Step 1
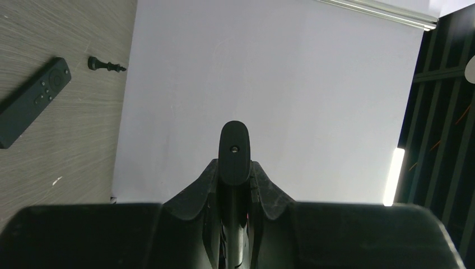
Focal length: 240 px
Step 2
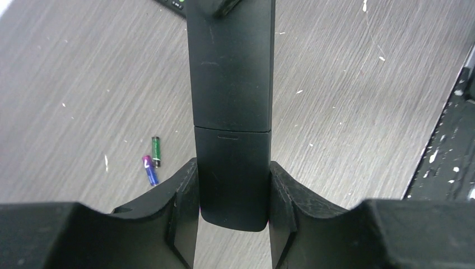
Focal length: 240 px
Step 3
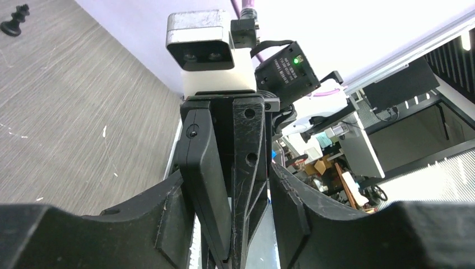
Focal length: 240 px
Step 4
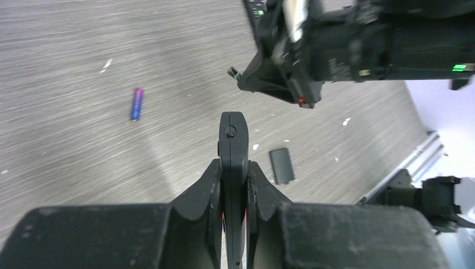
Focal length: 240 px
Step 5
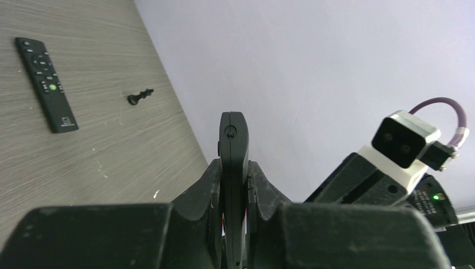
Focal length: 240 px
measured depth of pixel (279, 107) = 73.6 cm.
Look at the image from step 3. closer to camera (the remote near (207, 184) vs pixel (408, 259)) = Pixel (408, 259).
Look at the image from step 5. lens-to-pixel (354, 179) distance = 22.1 cm.
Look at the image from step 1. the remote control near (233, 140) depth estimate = 11.5 cm.
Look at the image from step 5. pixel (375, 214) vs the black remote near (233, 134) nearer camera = Pixel (375, 214).
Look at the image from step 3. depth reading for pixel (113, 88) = 53.9 cm.
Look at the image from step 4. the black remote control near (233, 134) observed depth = 11.1 cm.
